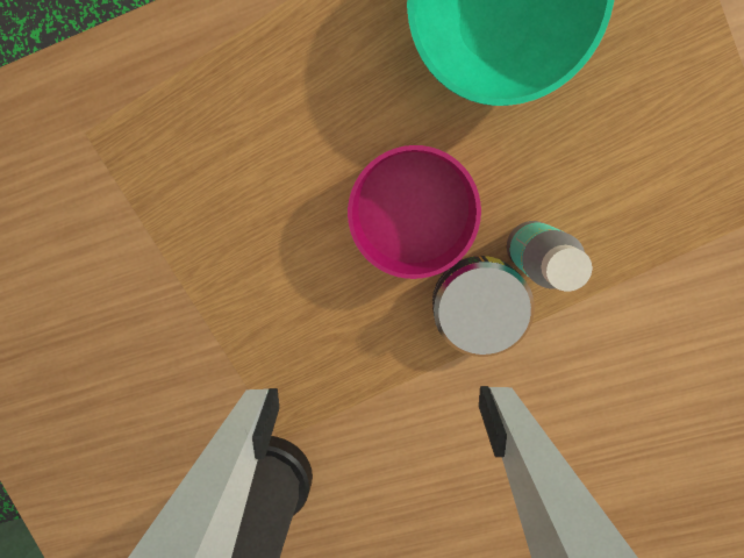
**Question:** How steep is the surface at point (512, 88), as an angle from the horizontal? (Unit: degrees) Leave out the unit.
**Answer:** 58

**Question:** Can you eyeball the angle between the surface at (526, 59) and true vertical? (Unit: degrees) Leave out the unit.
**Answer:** 48

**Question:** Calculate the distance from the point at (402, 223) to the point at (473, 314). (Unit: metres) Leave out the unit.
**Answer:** 0.10

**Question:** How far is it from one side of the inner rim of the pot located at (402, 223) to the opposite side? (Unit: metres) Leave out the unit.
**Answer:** 0.10

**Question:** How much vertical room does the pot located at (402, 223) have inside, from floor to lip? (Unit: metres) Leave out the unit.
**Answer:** 0.04

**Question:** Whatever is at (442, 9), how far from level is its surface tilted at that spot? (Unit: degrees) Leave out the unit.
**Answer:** 45

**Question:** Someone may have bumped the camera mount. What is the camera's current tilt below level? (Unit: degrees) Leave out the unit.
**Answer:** 76

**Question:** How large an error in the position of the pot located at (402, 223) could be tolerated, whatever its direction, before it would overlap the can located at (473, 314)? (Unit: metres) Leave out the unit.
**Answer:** 0.01

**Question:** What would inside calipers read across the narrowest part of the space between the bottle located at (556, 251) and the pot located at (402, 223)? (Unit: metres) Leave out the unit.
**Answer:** 0.04

